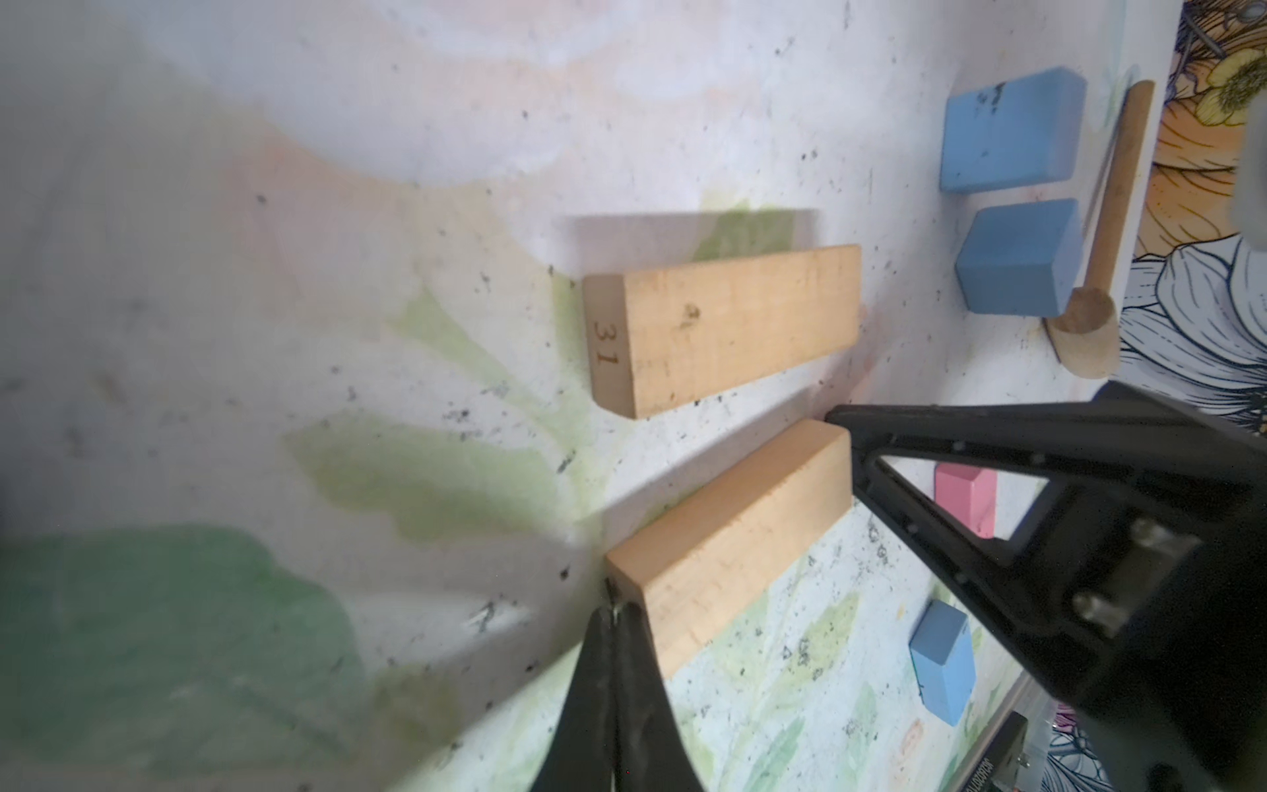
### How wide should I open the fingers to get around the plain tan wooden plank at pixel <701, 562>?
approx. 2.7cm

